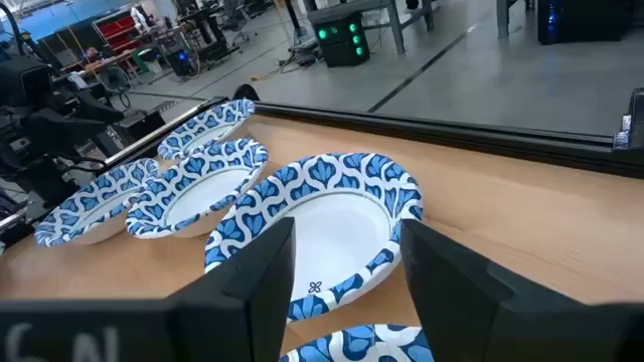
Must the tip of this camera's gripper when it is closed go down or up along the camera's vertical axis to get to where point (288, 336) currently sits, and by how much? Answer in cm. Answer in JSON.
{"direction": "down", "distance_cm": 9.4}

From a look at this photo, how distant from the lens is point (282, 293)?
85 millimetres

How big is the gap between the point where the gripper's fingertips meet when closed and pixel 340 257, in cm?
17.7

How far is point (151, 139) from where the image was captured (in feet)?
2.441

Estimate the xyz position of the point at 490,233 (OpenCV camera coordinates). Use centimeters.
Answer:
(13.6, 4.2, 25.9)

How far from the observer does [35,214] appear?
0.576m

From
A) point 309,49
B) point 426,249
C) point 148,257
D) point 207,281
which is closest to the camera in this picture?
point 207,281

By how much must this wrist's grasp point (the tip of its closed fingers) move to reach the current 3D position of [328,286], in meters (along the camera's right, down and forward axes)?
(-0.004, 0.065, 0.151)

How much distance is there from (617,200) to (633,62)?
8.150 feet

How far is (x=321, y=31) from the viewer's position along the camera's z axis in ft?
11.582

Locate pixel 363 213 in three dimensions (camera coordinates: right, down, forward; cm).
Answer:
(4.2, 3.1, 31.3)

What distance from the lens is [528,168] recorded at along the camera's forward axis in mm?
299

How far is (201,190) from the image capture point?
0.472 metres

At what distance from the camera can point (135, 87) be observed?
4311mm

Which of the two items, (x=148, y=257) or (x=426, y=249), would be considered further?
(x=148, y=257)

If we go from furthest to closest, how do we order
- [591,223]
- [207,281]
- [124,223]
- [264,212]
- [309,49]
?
[309,49], [124,223], [264,212], [591,223], [207,281]

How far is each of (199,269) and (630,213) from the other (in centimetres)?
36.7

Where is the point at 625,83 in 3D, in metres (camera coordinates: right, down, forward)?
(1.712, -0.548, 1.808)

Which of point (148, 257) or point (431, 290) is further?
point (148, 257)

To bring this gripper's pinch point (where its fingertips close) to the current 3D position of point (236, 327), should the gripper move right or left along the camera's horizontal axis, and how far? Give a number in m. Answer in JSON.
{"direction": "left", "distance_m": 0.024}

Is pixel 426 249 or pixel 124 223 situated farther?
pixel 124 223

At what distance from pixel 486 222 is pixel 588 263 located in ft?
0.232

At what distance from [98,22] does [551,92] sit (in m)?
4.747

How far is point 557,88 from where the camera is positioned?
1.987 m

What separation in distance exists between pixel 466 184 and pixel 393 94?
254.3 centimetres

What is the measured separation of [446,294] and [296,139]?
0.445 m

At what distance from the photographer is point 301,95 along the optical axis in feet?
11.008
